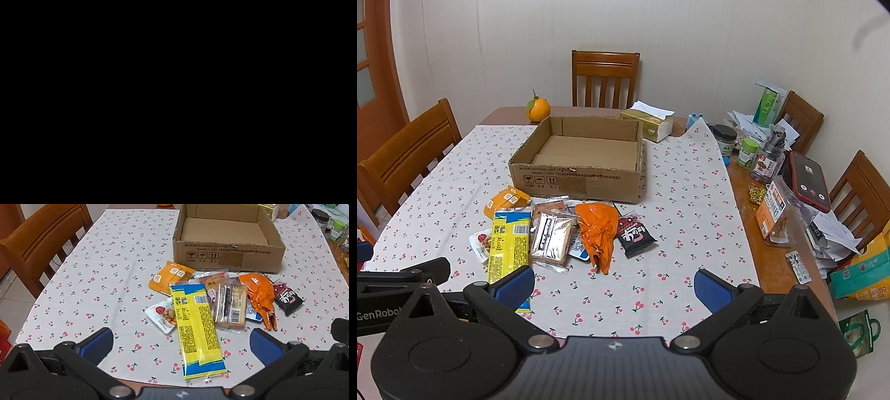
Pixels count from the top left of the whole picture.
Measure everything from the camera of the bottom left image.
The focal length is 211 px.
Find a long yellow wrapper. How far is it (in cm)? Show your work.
Position in the image: (197, 330)
Edge pixels: (178, 332), (215, 326)
Size in pixels = √((215 − 178)² + (332 − 326)²) = 37 px
True size ≈ 6.3 cm
Distance = focal length × true size / size in pixels = 211 × 6.3 / 37 = 35.9 cm
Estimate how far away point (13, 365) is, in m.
0.063
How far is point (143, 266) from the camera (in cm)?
49.6
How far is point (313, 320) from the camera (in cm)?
37.0
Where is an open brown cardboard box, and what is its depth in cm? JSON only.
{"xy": [228, 257], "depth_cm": 45.2}
